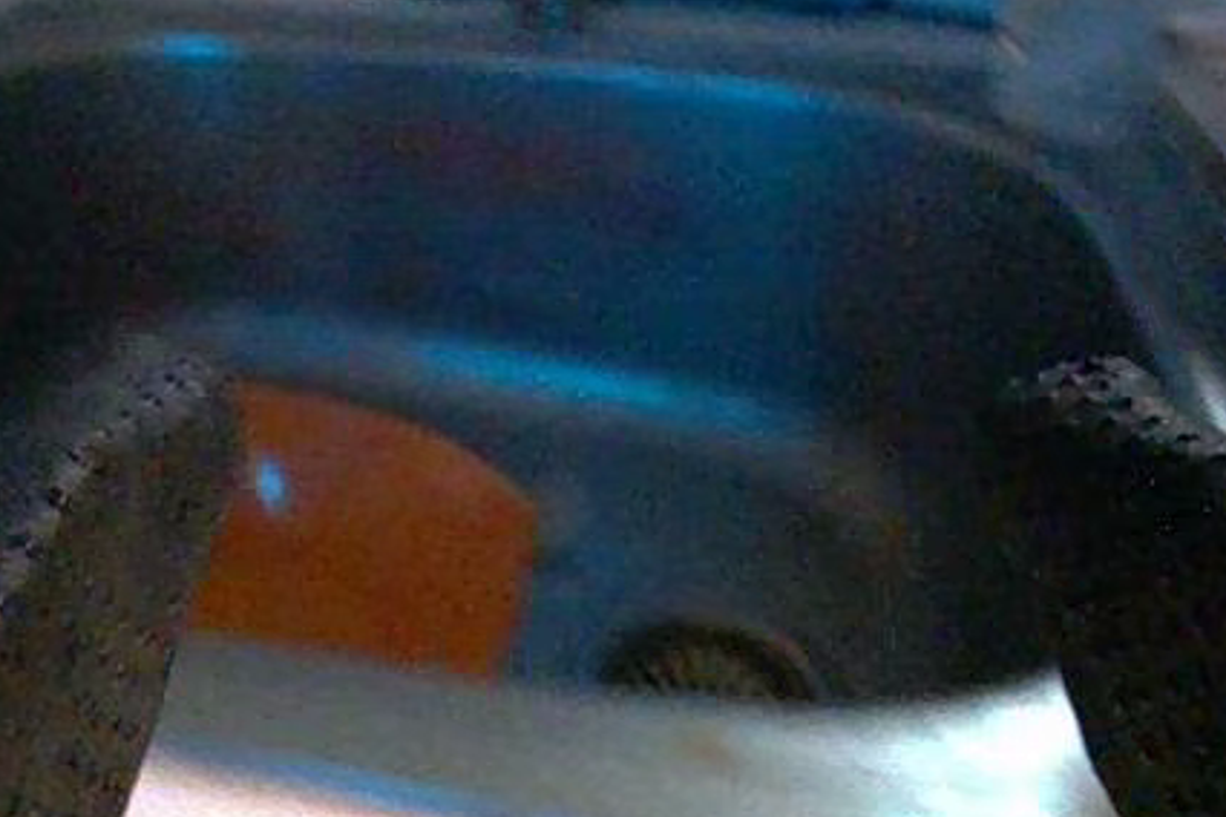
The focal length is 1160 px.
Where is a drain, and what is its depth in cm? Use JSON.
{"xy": [692, 657], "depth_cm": 46.2}
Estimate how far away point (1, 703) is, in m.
0.063
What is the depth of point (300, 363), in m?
0.584
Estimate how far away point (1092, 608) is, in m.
0.088
